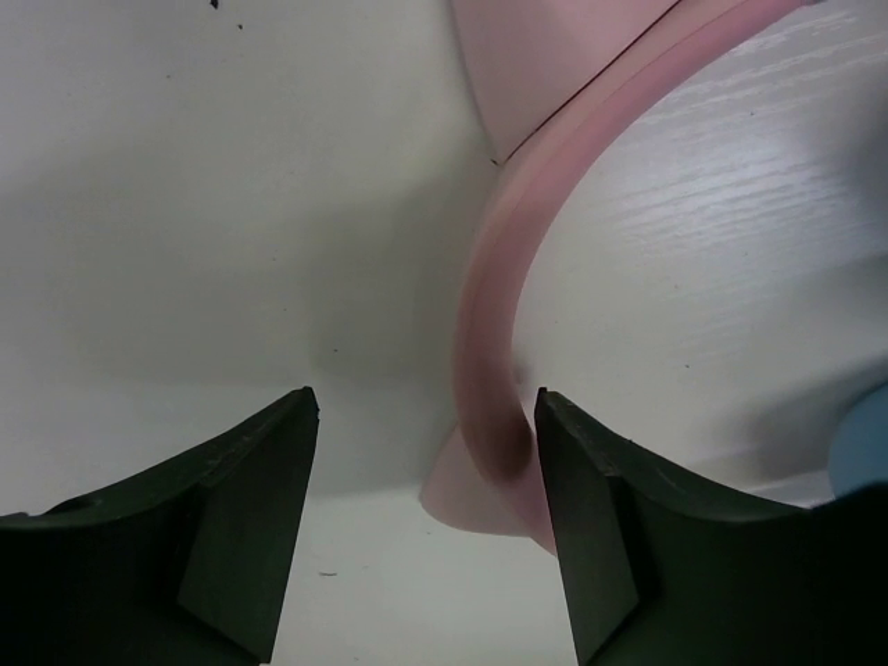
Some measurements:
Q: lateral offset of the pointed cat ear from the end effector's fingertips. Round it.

2 cm right

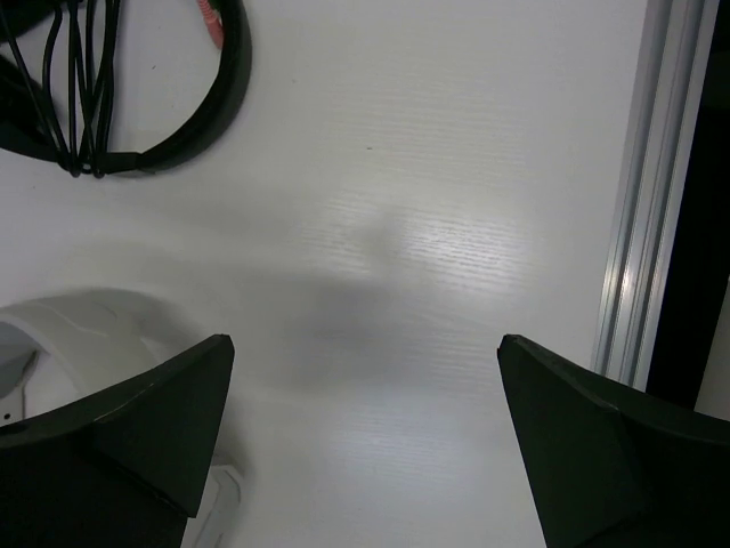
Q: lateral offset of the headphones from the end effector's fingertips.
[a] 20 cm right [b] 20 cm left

b

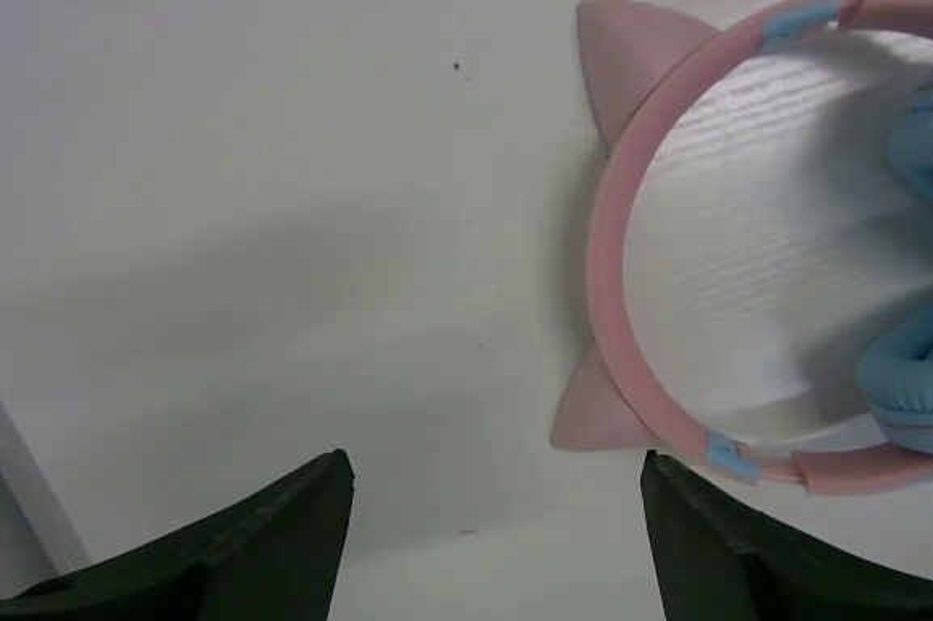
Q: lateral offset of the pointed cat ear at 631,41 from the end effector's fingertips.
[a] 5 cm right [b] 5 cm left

a

